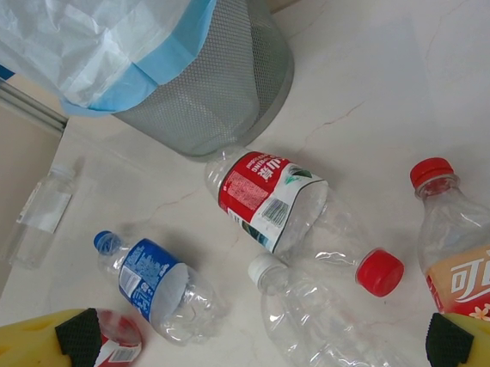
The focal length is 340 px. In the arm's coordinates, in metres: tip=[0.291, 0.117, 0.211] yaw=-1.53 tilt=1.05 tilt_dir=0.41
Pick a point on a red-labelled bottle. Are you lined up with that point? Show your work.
Red-labelled bottle: at (480, 277)
Where the gripper would land if lowered vertically: (406, 359)
Gap right in the image ~ 0.058 m
Gap up in the image ~ 0.039 m
Image right, in the arm's axes = (cos(yaw), sin(yaw)) = (cos(-1.53), sin(-1.53)) = (0.041, -0.999)
Image up, in the arm's axes = (-sin(yaw), cos(yaw)) = (0.999, 0.041)
Move = gap right * image right + gap up * image up = 0.058 * (0.041, -0.999) + 0.039 * (0.999, 0.041) = (0.041, -0.056) m
New position = tip + move = (0.291, 0.117) + (0.041, -0.056) = (0.332, 0.061) m
Distance to move = sqrt(0.041**2 + (-0.056)**2) = 0.069 m
Lined up (within 0.02 m)? 0.069 >= 0.02, so no
